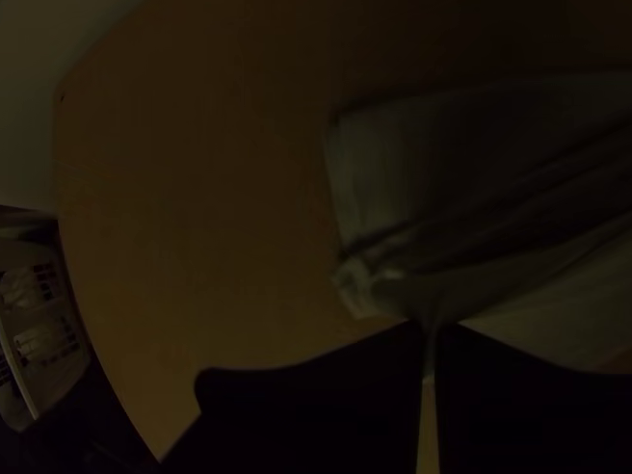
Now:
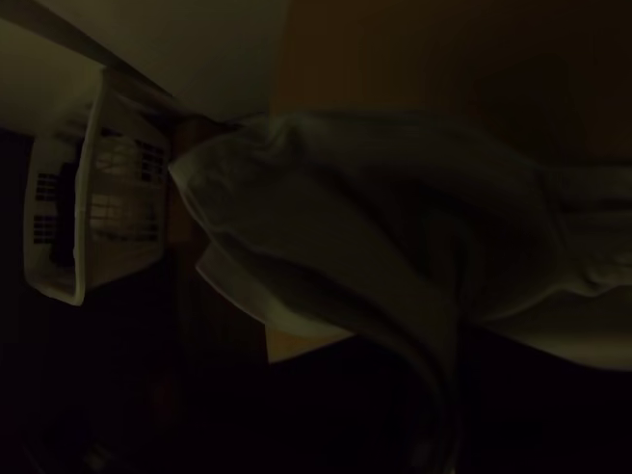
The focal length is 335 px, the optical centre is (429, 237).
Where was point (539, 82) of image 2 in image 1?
[232, 135]
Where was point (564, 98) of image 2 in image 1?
[261, 143]
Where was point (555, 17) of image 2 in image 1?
[251, 32]
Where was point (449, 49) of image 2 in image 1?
[152, 136]
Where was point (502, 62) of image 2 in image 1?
[195, 127]
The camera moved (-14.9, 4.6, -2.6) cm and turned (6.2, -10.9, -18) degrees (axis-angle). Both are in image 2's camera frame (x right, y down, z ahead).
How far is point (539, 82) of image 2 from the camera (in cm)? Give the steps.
Match in image 1: (232, 135)
Lens distortion: too large to triangulate
Depth: about 22.7 cm
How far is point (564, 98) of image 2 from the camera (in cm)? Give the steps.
Match in image 1: (261, 143)
Lens distortion: too large to triangulate
Depth: about 22.4 cm
